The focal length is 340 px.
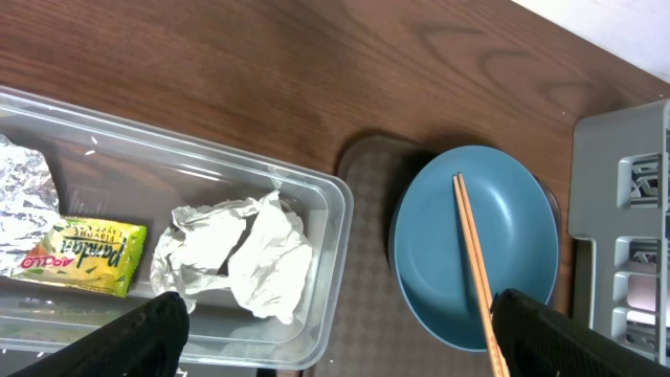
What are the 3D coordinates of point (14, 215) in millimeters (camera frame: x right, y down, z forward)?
(-235, 19, 244)

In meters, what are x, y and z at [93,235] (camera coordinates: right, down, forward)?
(-0.192, 0.036, 0.265)

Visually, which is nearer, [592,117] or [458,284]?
[458,284]

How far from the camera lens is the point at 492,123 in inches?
16.67

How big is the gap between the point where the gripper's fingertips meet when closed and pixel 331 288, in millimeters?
148

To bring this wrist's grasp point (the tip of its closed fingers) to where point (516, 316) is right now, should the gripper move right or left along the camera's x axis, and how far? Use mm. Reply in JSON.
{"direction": "right", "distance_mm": 46}

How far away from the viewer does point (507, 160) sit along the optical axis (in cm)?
36.4

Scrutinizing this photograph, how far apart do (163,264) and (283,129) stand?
0.161 metres

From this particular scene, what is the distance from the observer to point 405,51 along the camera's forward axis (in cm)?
39.2

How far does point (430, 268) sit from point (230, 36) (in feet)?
1.033

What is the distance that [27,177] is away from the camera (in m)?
0.249

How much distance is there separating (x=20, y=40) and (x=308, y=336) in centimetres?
32.7

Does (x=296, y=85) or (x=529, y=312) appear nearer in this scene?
(x=529, y=312)

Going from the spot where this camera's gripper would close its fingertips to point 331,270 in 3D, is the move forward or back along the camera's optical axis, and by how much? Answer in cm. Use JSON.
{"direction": "forward", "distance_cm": 15.0}

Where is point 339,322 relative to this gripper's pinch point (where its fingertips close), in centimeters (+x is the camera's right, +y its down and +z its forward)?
(0.3, 9.6, 23.8)

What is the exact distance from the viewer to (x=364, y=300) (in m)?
0.344

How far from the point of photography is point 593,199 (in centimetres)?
42.6

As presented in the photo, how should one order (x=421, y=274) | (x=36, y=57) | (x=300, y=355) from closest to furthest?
(x=300, y=355) → (x=36, y=57) → (x=421, y=274)

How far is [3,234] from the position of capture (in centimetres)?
24.1

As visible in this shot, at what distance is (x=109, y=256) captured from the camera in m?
0.268

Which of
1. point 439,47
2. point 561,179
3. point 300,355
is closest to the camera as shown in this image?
point 300,355

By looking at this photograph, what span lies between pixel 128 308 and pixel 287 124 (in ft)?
0.693

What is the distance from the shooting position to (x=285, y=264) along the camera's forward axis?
26.9cm

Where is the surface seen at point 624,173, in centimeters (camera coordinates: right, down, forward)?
(34.3, -1.9, 40.2)

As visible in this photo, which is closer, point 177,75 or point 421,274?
point 177,75

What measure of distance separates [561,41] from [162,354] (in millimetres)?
594

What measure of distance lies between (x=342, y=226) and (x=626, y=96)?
1.792ft
